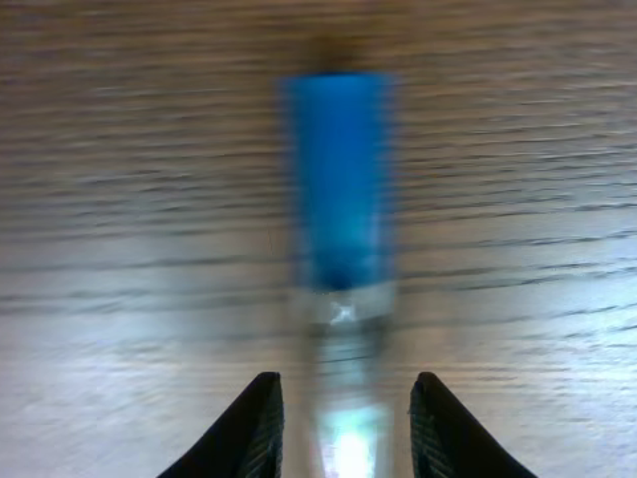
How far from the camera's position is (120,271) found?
0.102m

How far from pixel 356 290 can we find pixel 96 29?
71 mm

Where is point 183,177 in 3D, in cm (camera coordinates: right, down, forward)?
(-2.7, -1.3, 9.1)

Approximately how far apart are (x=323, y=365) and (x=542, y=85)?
79 mm

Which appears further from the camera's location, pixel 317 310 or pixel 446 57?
pixel 317 310

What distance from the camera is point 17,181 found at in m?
0.095

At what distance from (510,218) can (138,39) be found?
3.14 inches

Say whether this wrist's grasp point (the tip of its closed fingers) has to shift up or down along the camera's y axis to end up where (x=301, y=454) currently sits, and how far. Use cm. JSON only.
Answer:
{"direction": "down", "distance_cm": 2.8}

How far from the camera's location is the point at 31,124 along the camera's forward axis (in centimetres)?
9.0

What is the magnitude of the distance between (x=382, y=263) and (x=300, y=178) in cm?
2.6

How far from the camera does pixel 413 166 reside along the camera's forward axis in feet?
0.280

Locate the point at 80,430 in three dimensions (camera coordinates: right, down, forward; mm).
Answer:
(-68, 55, 127)

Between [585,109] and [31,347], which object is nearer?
[585,109]

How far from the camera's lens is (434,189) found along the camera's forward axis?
0.087m

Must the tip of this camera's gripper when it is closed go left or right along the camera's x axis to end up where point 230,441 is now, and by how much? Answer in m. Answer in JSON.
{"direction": "left", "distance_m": 0.020}

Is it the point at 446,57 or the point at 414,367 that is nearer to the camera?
the point at 446,57

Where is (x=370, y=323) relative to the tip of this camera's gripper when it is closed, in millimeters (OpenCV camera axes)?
(6, -14, 7)

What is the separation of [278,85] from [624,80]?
0.064 metres

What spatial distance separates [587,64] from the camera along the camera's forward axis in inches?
2.92

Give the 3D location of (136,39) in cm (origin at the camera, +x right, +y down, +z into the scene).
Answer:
(-3.3, -3.6, 8.1)

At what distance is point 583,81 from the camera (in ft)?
0.247

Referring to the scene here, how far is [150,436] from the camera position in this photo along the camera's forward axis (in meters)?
0.126

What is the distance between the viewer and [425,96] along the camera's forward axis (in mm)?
79

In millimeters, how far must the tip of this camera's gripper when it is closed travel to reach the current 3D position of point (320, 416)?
26

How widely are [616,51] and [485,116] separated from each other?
0.98 inches
